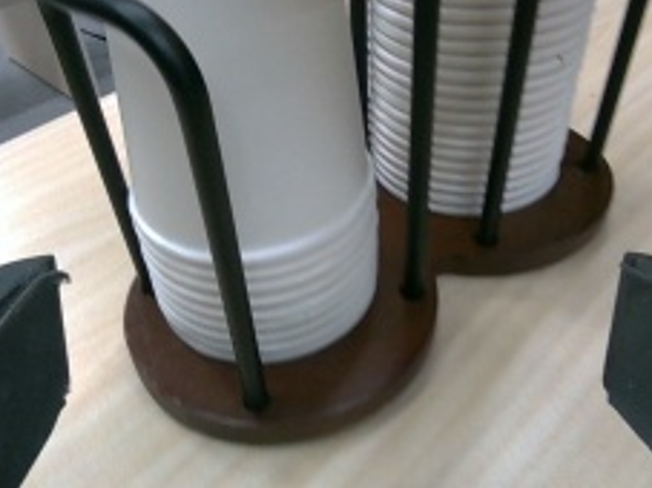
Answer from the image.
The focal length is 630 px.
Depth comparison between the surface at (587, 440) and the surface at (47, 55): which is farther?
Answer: The surface at (47, 55).
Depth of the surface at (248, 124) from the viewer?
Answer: 14 cm.
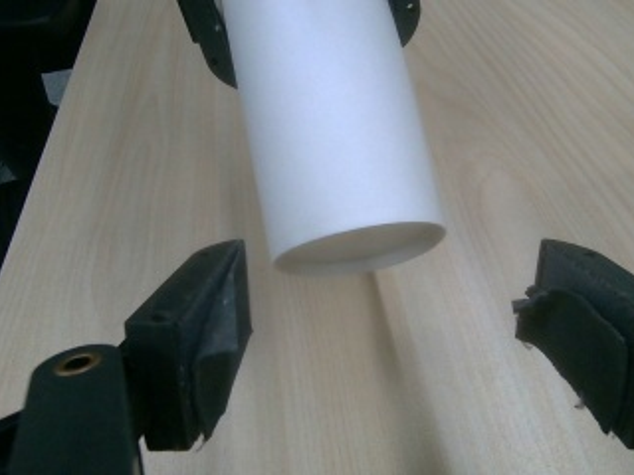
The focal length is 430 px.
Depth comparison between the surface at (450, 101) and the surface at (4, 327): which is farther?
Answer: The surface at (450, 101).
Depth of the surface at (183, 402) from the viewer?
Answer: 7 cm.
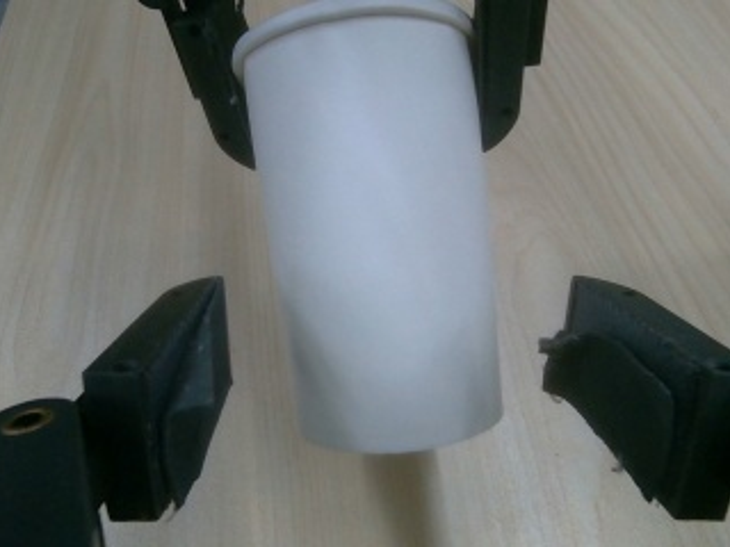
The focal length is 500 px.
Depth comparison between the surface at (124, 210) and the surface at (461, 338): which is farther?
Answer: The surface at (124, 210).
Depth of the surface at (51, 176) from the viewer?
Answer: 22 cm.
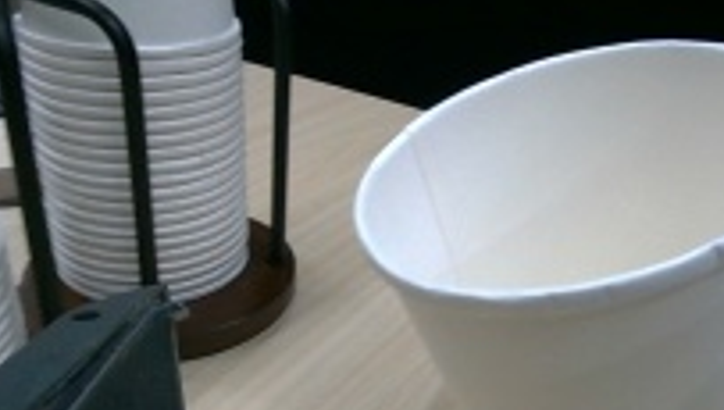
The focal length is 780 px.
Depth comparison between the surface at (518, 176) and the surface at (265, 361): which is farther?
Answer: The surface at (265, 361).
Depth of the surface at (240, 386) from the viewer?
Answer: 28 cm.
